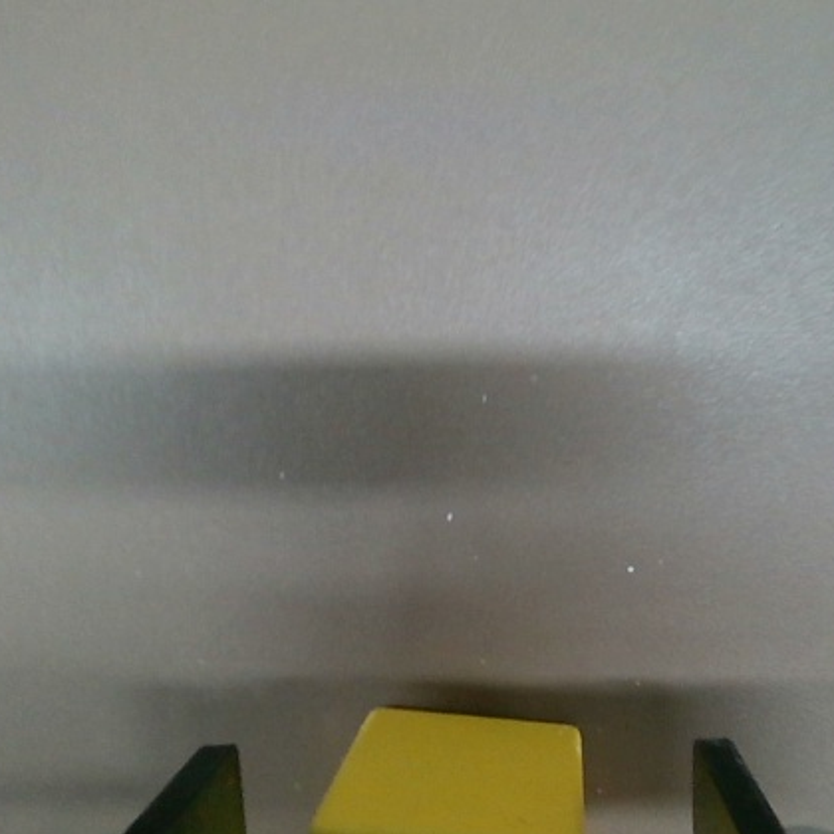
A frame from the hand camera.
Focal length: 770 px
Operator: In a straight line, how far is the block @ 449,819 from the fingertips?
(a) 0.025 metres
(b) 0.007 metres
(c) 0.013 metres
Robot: (a) 0.025 metres
